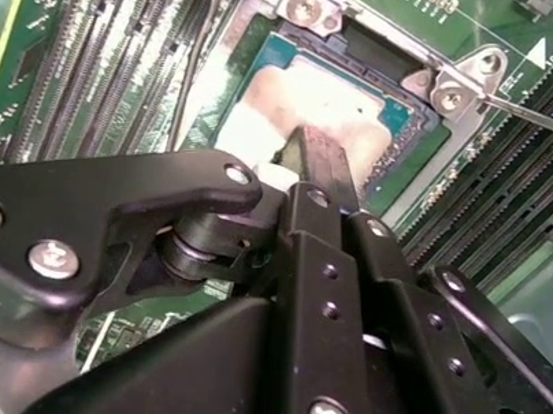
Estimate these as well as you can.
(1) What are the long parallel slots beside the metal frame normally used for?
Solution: Holding memory modules
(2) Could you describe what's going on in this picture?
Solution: A black mechanical gripper reaches over a green circuit board, with its tips close to a square chip in a metal-framed socket. Long dark slots run along both sides of the socket, and screws are visible at the frame's corners.
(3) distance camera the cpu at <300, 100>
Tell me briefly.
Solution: 146 mm or so.
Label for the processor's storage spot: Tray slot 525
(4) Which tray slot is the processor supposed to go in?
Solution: Slot 525
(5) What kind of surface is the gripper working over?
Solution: A green computer circuit board
